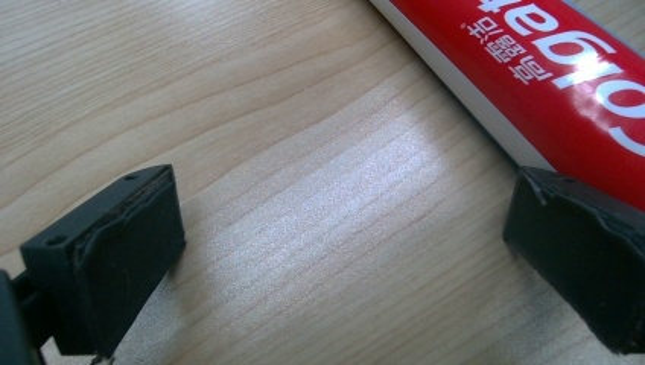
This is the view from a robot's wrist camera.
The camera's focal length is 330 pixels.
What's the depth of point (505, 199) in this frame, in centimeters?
10.2cm.
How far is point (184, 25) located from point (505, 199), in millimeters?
Close to 131mm.
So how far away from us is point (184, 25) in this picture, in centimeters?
12.7cm, roughly.
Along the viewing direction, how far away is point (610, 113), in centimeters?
It's about 7.5cm away.
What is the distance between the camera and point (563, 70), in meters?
0.081m from the camera.
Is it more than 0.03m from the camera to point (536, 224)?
Yes.
